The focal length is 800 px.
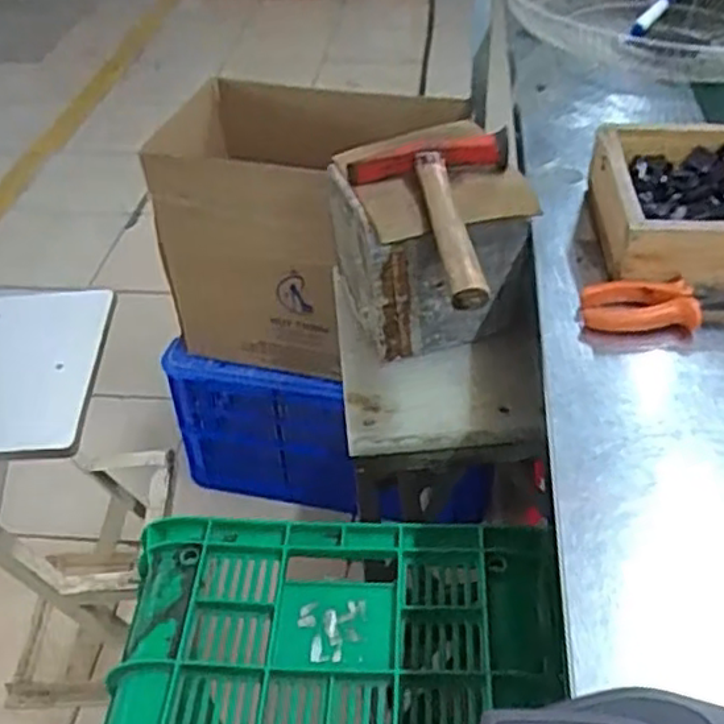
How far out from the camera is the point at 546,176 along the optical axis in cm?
82.7

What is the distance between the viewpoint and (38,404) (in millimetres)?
968

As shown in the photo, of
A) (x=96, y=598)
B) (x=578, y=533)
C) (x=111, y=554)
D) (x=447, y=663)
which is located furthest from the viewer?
(x=111, y=554)

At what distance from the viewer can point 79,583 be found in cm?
111.4

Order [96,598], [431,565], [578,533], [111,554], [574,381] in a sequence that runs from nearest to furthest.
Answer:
[578,533], [574,381], [431,565], [96,598], [111,554]

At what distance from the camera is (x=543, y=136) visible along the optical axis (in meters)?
0.88

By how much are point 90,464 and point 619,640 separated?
105.1 centimetres

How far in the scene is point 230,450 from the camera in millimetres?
1573

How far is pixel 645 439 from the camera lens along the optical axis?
1.772ft

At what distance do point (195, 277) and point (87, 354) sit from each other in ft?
1.27

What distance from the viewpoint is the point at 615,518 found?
0.49 metres

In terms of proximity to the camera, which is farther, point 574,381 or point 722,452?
point 574,381

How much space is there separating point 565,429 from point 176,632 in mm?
391

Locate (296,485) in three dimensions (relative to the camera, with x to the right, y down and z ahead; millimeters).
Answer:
(-127, 239, 1525)

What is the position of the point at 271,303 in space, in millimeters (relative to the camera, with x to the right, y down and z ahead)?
(-154, -96, 1370)

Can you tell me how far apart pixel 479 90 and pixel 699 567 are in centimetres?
98.4

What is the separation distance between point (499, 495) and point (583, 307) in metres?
0.56

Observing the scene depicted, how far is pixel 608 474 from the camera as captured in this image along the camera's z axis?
1.683ft

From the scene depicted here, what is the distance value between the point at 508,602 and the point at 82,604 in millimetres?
696

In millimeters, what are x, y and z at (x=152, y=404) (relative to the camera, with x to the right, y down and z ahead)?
(-504, 103, 1929)

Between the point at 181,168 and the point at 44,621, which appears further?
the point at 44,621

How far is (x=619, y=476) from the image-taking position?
0.51 meters
